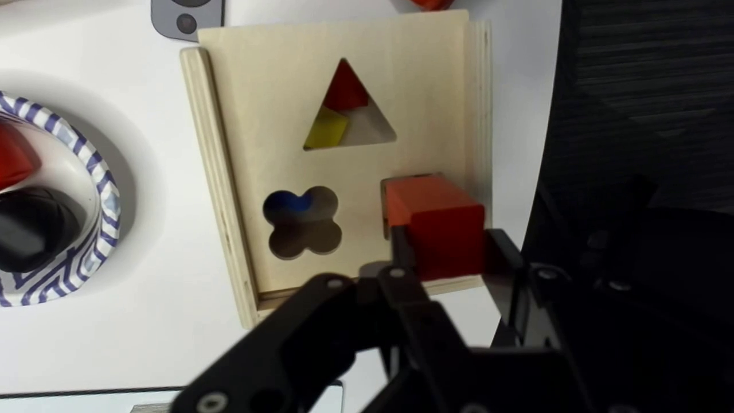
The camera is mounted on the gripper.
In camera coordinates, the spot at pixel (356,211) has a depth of 223 mm.
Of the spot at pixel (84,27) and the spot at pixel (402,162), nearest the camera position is the spot at pixel (402,162).
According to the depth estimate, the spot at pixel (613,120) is 1192 mm from the camera.
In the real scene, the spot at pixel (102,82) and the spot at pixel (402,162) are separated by 230 mm, point to point.
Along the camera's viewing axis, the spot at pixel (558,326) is 95 mm out.
